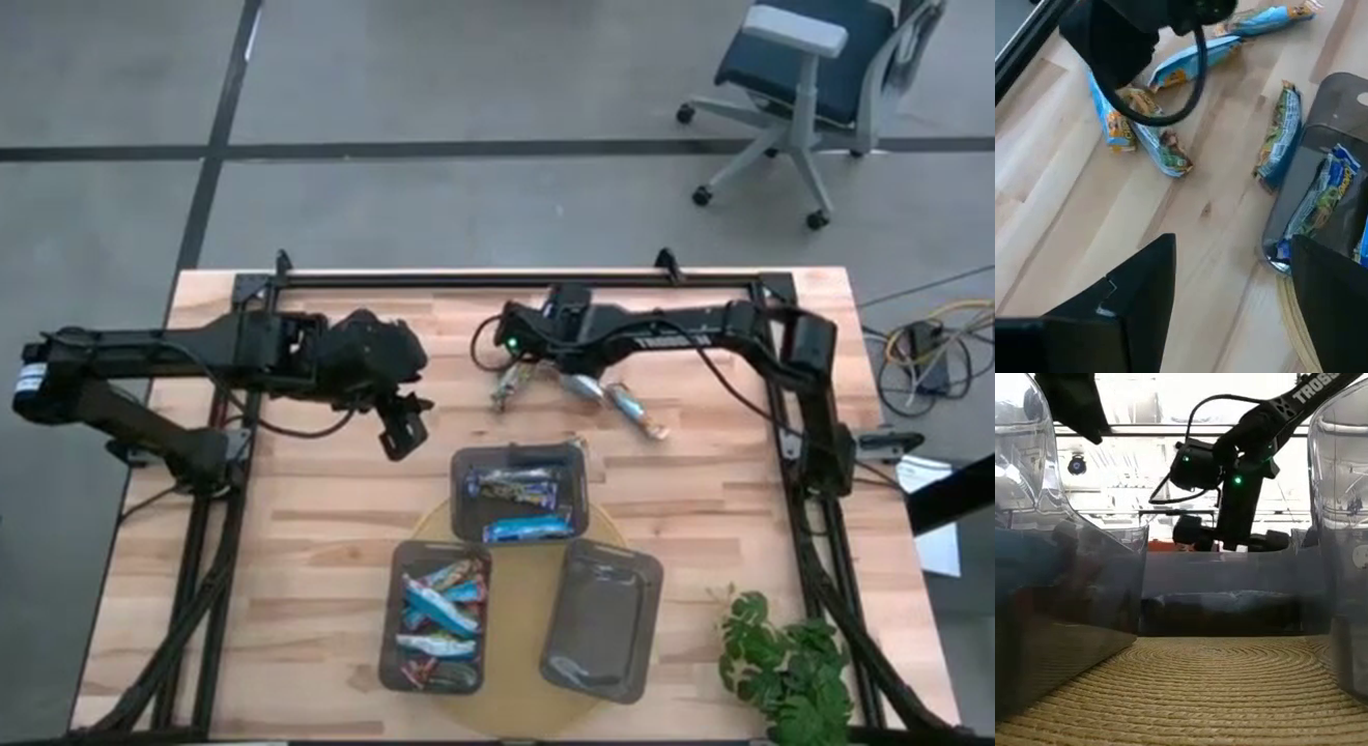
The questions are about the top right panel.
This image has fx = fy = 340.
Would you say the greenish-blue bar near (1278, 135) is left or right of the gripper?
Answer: right
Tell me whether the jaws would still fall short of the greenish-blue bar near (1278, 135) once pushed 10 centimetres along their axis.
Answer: yes
